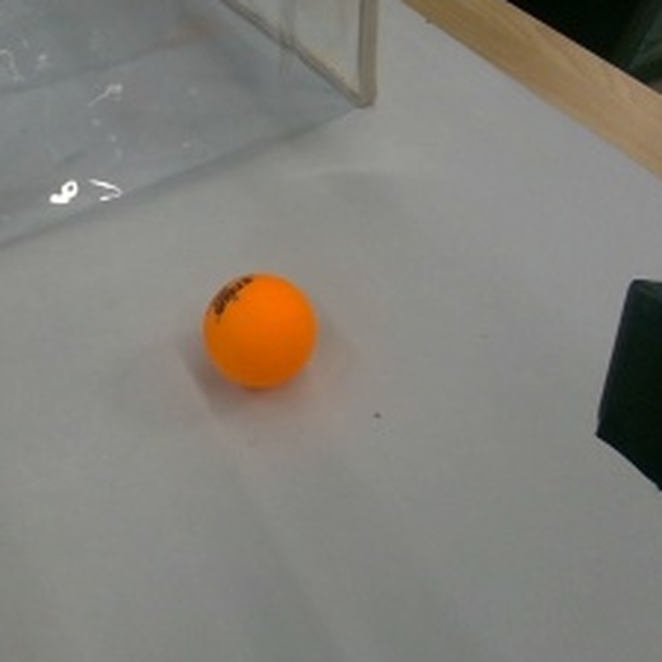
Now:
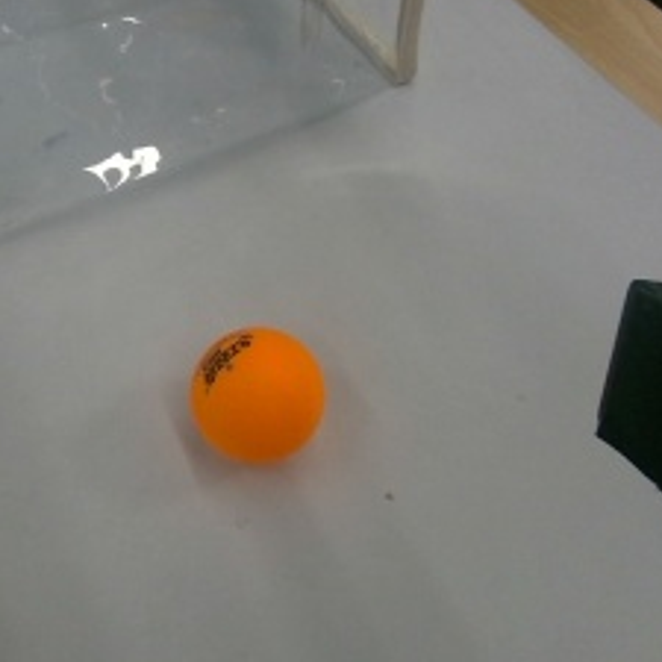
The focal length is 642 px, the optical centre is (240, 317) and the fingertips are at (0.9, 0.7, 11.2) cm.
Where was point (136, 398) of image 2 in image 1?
[154, 350]
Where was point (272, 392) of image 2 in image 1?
[271, 320]
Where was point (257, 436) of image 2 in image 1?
[259, 356]
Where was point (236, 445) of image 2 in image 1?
[241, 366]
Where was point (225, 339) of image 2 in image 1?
[231, 282]
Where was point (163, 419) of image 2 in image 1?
[178, 363]
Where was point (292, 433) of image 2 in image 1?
[290, 355]
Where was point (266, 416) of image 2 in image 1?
[267, 338]
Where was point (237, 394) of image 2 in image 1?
[243, 321]
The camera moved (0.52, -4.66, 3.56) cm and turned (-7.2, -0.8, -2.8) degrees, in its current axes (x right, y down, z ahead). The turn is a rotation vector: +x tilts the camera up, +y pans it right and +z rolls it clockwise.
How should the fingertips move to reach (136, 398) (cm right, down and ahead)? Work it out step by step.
Match in image 1: (154, 350)
Lens distortion: small
Without the rotation = (154, 350) rotated by (7.2, 0.8, 2.8) degrees = (163, 265)
Parallax in y = 265 - 398 = -133 px
Pixels from centre = 265 - 317 = -52 px
Depth = (focal length * move down - pixels from centre * move ahead) / parallax = (642 * (-4.66) - (-52) * 3.56) / (-133) = (-2991.72 - (-185.12)) / (-133) = -2806.6 / (-133) = 21.1 cm
Right of the camera = (x - centre x) * depth / focal length = (136 - 240) * 21.1 / 642 = -3.4 cm
Down from the camera = (y - centre y) * depth / focal length = (398 - 317) * 21.1 / 642 = 2.7 cm
Offset = (right, down, depth) - fingertips = (-3.4, 2.7, 21.1) - (0.9, 0.7, 11.2) = (-4.3, 2.0, 9.9) cm
Between the fingers? no
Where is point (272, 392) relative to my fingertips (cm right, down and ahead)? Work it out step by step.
Match in image 1: (271, 320)
Lens distortion: small
Without the rotation = (271, 320) rotated by (7.2, 0.8, 2.8) degrees = (282, 241)
Parallax in y = 241 - 392 = -151 px
Pixels from centre = 241 - 317 = -76 px
Depth = (focal length * move down - pixels from centre * move ahead) / parallax = (642 * (-4.66) - (-76) * 3.56) / (-151) = (-2991.72 - (-270.56)) / (-151) = -2721.16 / (-151) = 18.0 cm
Right of the camera = (x - centre x) * depth / focal length = (272 - 240) * 18.0 / 642 = 0.9 cm
Down from the camera = (y - centre y) * depth / focal length = (392 - 317) * 18.0 / 642 = 2.1 cm
Offset = (right, down, depth) - fingertips = (0.9, 2.1, 18.0) - (0.9, 0.7, 11.2) = (0.0, 1.4, 6.8) cm
Between the fingers? no
